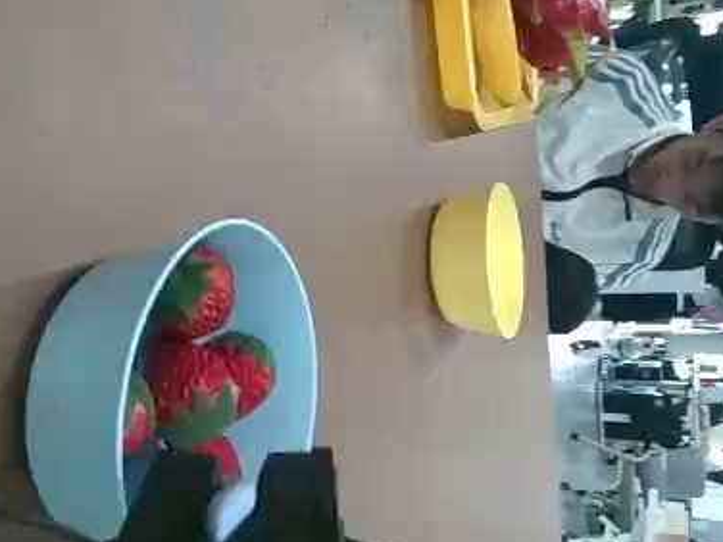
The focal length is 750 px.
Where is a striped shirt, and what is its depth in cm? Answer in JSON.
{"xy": [595, 133], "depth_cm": 131.7}
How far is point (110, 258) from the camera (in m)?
0.241
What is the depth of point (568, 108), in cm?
133.4
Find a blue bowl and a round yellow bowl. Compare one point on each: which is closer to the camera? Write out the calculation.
Blue bowl: pixel (89, 344), depth ≈ 20.0 cm
Round yellow bowl: pixel (473, 233), depth ≈ 52.5 cm
Depths: 20.0 < 52.5
Closer: blue bowl
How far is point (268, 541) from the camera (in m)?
0.116
